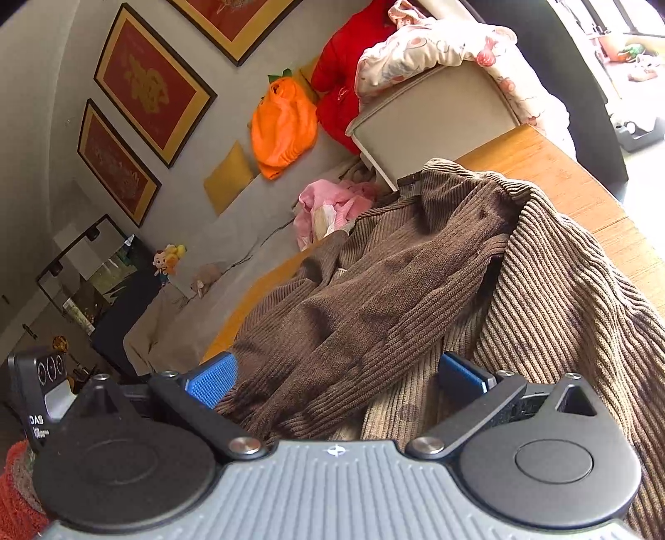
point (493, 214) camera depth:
172mm
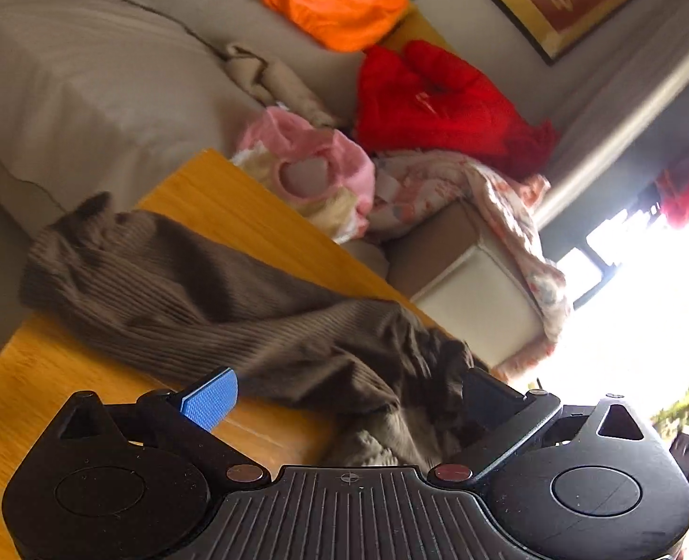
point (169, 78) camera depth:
516mm
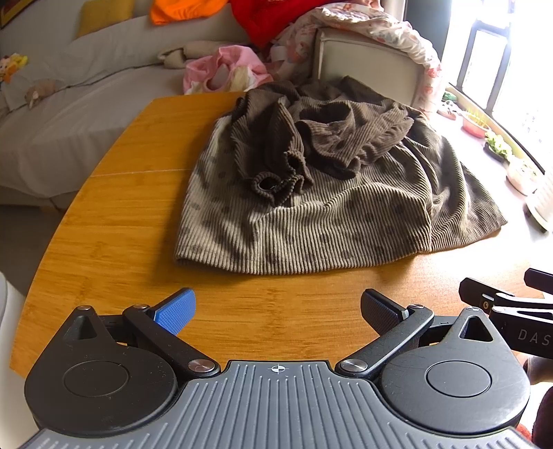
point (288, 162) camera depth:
243mm
